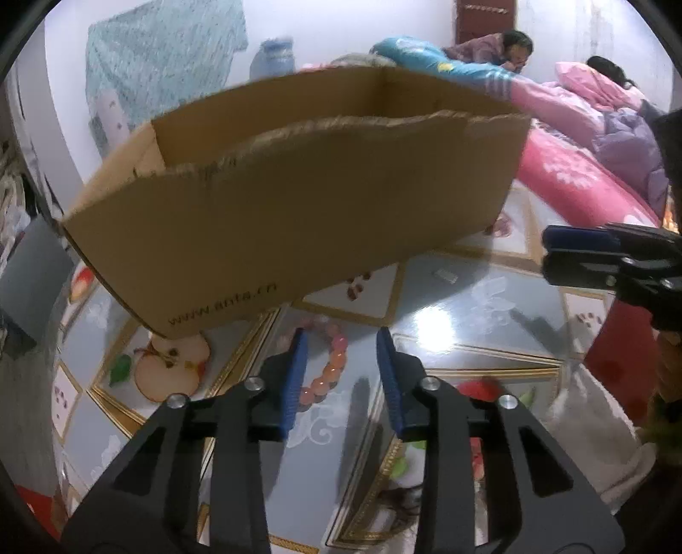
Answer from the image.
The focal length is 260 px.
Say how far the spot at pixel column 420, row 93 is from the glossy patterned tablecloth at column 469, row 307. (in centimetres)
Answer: about 23.4 centimetres
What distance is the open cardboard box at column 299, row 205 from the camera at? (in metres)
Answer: about 0.119 metres
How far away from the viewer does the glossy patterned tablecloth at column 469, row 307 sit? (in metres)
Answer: about 0.164 metres
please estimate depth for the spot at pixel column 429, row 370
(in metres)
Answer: about 0.138 metres
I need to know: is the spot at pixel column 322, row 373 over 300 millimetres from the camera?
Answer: no
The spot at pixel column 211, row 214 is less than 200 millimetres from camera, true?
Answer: yes
